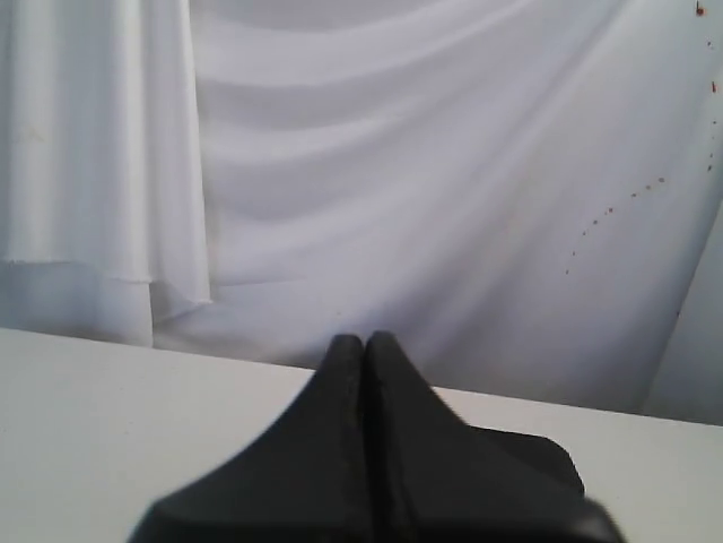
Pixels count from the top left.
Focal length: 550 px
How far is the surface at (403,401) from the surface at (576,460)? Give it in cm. Approx. 58.9 cm
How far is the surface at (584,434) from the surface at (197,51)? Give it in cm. Approx. 69.3 cm
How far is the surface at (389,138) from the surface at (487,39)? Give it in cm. Approx. 18.4 cm
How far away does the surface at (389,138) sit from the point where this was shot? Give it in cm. Approx. 78.9 cm
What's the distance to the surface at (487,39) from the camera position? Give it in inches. Approx. 29.6 in
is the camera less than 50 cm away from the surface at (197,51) No
